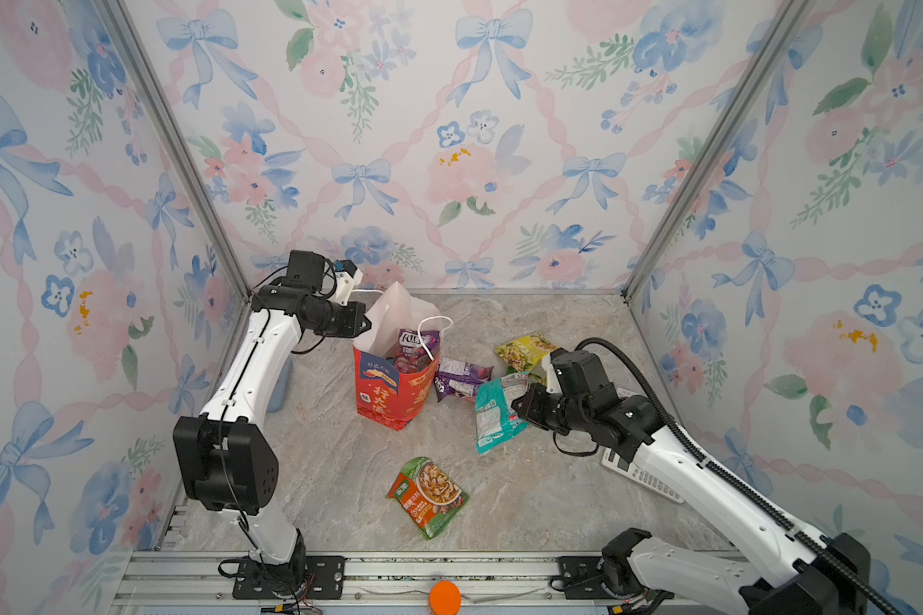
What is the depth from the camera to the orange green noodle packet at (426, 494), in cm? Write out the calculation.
Actual size ~ 11.6 cm
Edges: (407, 513), (446, 474)
Apparent size = sqrt((446 - 407)**2 + (513 - 474)**2) = 55 px
Focal length ~ 400 px
Distance = focal length * actual size / apparent size = 400 * 11.6 / 55 = 84.4 cm
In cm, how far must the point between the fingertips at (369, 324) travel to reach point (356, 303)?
11.2
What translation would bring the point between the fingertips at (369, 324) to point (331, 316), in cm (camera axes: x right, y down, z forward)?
-5.3, -1.2, -13.0
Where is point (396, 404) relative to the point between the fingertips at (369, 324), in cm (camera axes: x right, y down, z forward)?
5.4, 17.2, 3.4
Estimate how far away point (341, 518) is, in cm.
82.7
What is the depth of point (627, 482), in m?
0.87
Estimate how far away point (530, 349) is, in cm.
105.3
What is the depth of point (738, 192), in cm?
86.1
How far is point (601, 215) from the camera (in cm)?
106.6
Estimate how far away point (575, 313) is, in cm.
118.7
